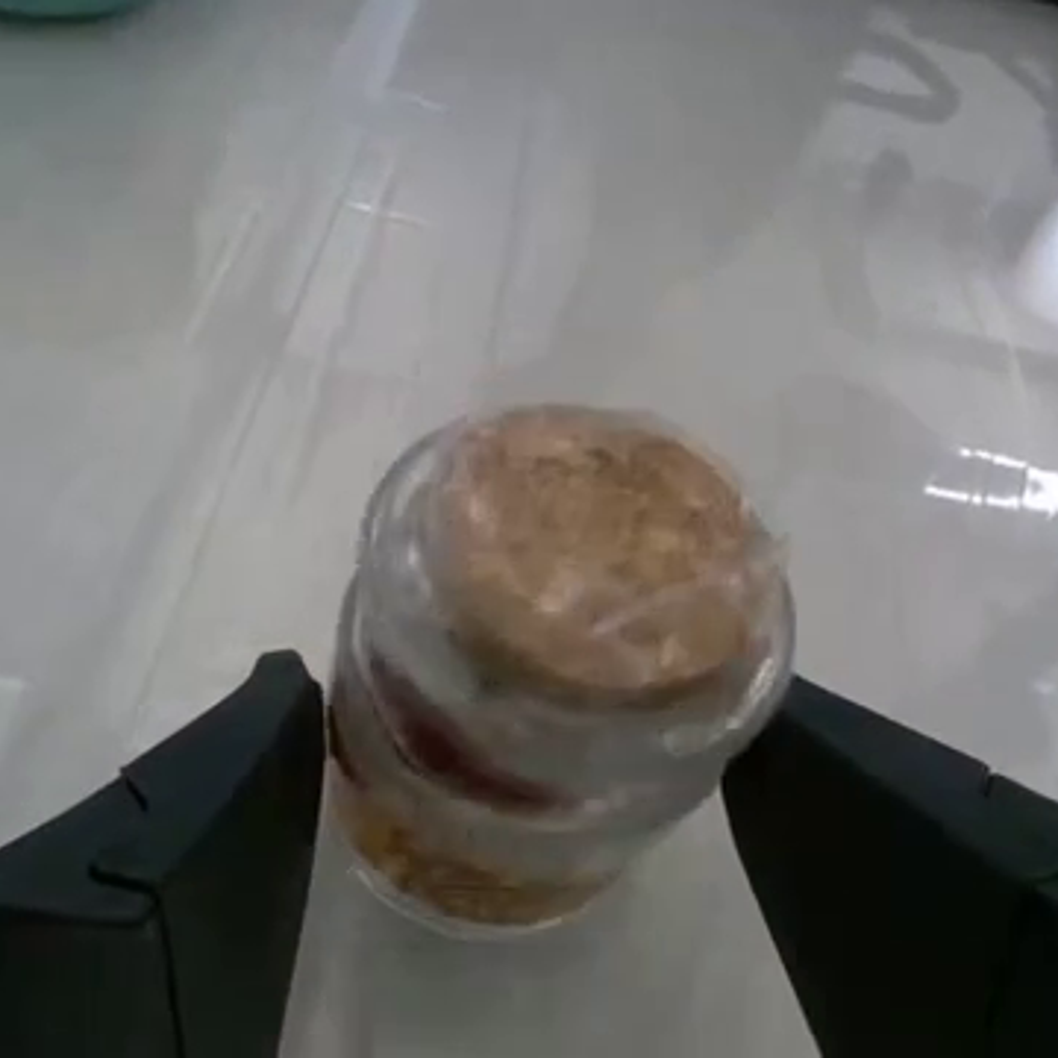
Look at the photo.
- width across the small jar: 0.04 meters
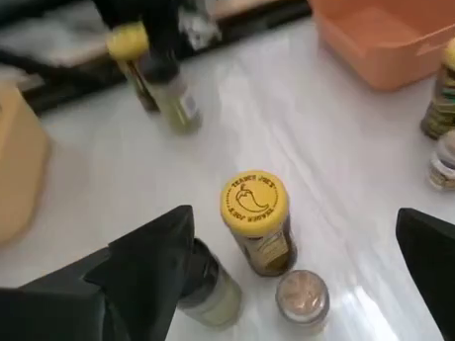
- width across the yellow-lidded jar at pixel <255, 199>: 0.04 meters
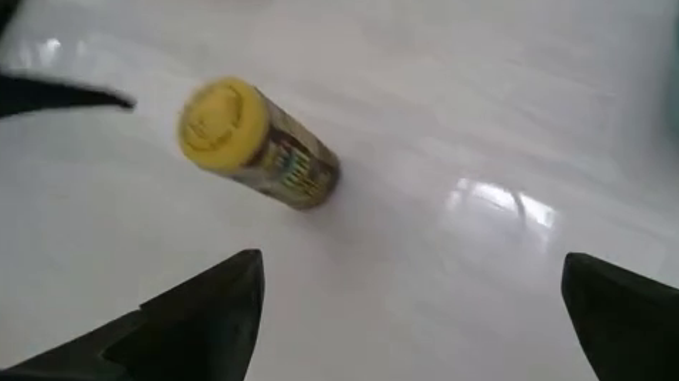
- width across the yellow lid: 0.04 meters
